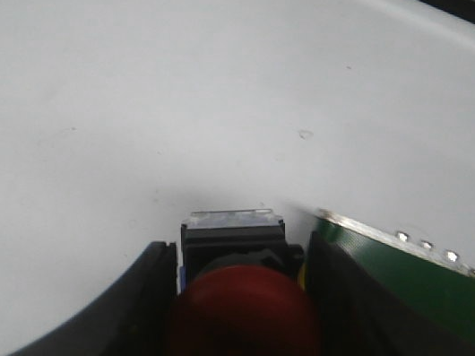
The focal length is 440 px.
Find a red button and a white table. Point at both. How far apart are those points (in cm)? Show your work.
Red button: pixel (242, 334), depth ≈ 10.0 cm
White table: pixel (134, 109), depth ≈ 28.9 cm
Difference across the image ≈ 10.5 cm
Depth difference = 28.9 - 10.0 = 18.9 cm
Straight-line distance = √(difference across the image² + depth difference²) = √(10.5² + 18.9²) = 21.6 cm
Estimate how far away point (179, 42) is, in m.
0.30
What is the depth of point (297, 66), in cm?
30.0
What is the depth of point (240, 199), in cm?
28.9
